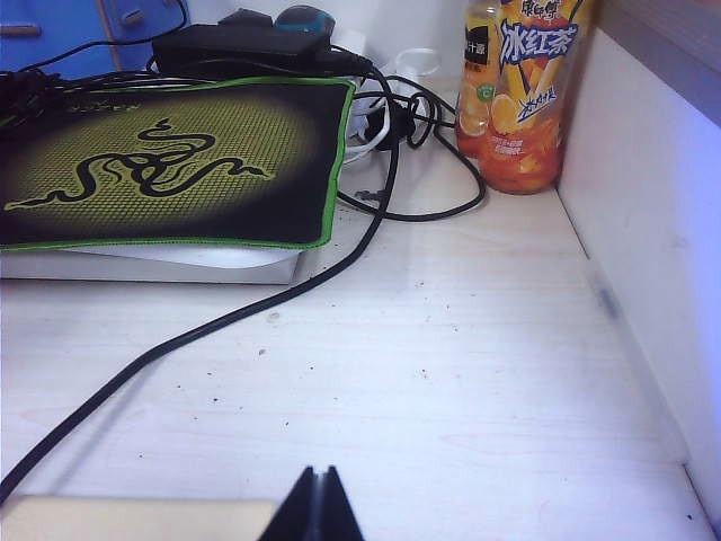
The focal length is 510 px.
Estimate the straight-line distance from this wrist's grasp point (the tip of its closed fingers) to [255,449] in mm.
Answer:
168

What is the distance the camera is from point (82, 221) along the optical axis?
297mm

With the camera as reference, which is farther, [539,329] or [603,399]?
[539,329]

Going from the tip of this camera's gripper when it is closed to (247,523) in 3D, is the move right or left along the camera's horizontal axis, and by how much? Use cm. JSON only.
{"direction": "left", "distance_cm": 4.2}

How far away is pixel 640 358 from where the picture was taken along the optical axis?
0.945ft

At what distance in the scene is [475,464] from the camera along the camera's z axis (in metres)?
0.241

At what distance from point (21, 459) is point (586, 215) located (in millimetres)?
375

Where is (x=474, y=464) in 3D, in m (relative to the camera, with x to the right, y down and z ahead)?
(0.051, 0.092, 0.241)

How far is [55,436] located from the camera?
254 mm

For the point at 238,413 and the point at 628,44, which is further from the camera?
the point at 628,44

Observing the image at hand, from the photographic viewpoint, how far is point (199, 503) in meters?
0.226

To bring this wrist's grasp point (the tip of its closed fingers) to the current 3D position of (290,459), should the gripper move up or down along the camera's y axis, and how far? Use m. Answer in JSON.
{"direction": "down", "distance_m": 0.053}

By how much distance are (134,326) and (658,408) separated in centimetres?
30.0

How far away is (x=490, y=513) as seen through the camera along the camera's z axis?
223 mm

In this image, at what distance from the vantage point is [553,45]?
36.1cm

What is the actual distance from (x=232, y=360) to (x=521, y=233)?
23.1cm

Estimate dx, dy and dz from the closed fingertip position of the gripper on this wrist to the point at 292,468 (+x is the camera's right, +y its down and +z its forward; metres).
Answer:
(-0.026, 0.056, 0.145)

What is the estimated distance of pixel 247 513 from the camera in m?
0.221

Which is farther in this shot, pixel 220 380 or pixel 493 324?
pixel 493 324

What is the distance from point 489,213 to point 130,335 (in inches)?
10.95

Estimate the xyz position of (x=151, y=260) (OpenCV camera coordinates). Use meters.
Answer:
(-0.123, -0.005, 0.293)

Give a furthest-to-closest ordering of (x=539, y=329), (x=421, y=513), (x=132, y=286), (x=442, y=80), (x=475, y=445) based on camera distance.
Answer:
(x=442, y=80) > (x=132, y=286) > (x=539, y=329) > (x=475, y=445) > (x=421, y=513)

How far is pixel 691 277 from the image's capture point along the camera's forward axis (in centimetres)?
24.3

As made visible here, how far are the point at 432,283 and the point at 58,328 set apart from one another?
0.781 feet

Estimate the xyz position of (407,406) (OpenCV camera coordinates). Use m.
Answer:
(0.021, 0.072, 0.267)

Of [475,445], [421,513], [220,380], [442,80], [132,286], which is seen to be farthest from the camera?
[442,80]

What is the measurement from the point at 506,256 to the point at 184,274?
0.726ft
